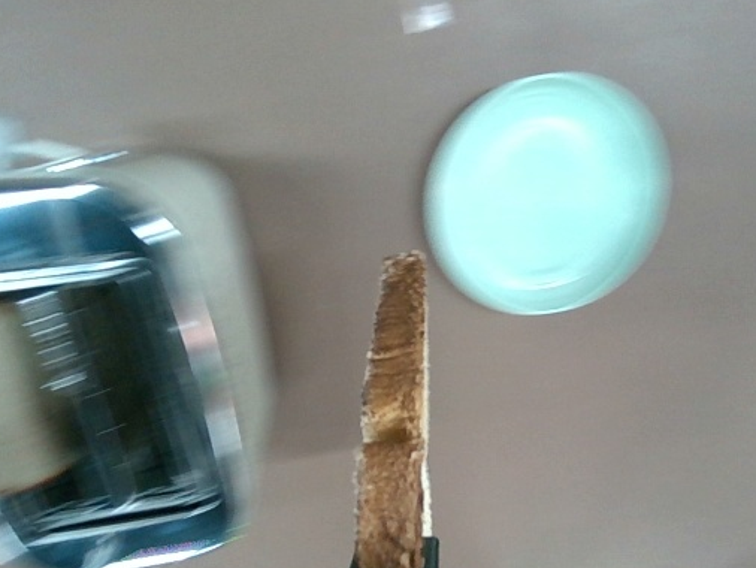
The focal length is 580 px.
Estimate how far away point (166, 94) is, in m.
0.43
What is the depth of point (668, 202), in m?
0.53
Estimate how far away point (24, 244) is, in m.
0.28
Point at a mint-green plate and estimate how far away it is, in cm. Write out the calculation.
Position in the image: (547, 195)
Edge pixels: (546, 73), (546, 313)
Span in pixels = 313 - 73 = 240 px
Real span ≈ 19.9 cm
Depth = focal length * real span / span in pixels = 580 * 19.9 / 240 = 48.1 cm
